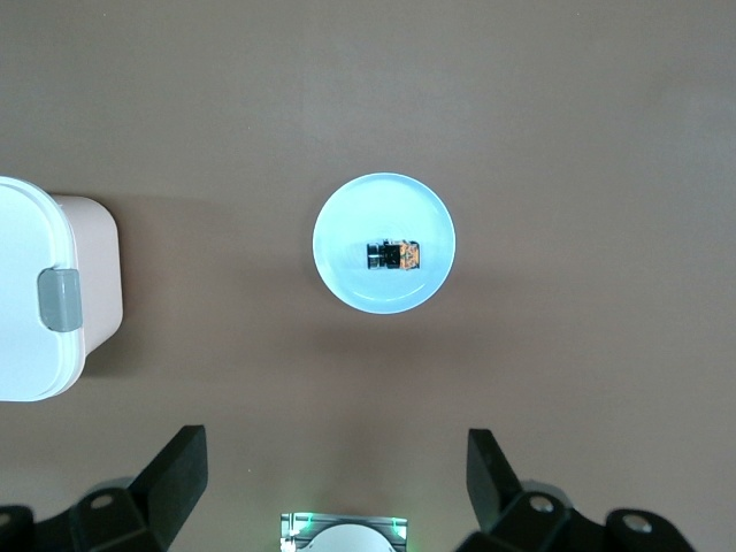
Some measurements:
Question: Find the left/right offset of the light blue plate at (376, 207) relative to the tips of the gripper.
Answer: right: 0.9 inches

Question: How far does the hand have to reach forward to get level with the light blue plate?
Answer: approx. 17.2 inches

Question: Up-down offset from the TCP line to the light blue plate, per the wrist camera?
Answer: up: 4.0 inches

